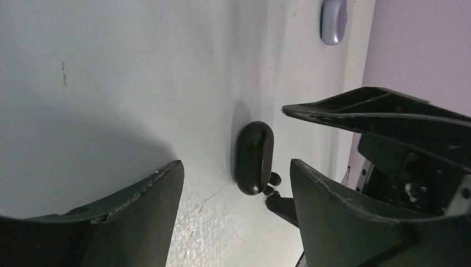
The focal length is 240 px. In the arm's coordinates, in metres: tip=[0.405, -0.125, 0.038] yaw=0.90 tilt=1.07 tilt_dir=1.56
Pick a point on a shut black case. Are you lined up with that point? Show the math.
Shut black case: at (255, 157)
Going straight down, the gripper lands at: (197, 153)
Offset right in the image ≈ 0.047 m
Offset up in the image ≈ -0.015 m
Image right, in the arm's axes = (cos(yaw), sin(yaw)) = (cos(0.90), sin(0.90)) = (0.622, 0.783)
Image up, in the arm's axes = (-sin(yaw), cos(yaw)) = (-0.783, 0.622)
Move = offset right × image right + offset up × image up = 0.047 × (0.622, 0.783) + (-0.015) × (-0.783, 0.622) = (0.041, 0.027) m
New position = tip + move = (0.405, -0.125) + (0.041, 0.027) = (0.446, -0.098) m
Length of the move = √(0.041² + 0.027²) = 0.049 m
Lined up (within 0.02 m)? 0.049 ≥ 0.02, so no
